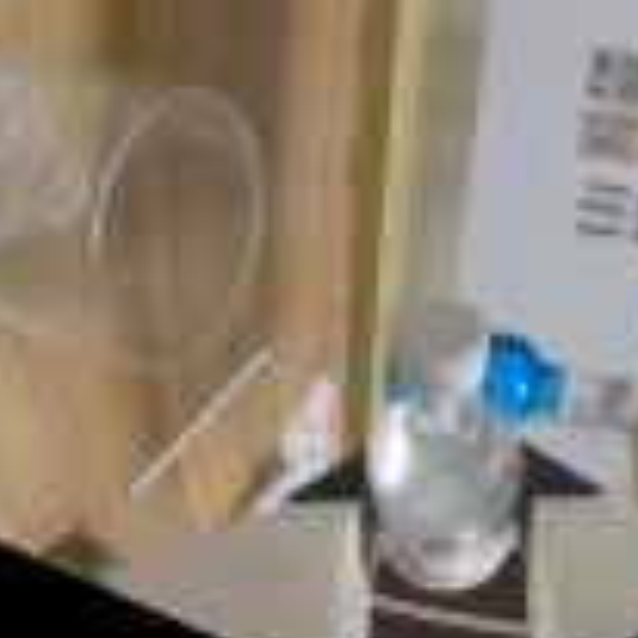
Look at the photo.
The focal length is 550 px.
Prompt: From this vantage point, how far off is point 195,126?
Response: 0.122 m

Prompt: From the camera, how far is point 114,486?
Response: 0.316 m

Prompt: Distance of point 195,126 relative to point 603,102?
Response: 1.919 m

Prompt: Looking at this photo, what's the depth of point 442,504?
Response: 0.107 m

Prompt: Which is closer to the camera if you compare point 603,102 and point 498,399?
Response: point 498,399

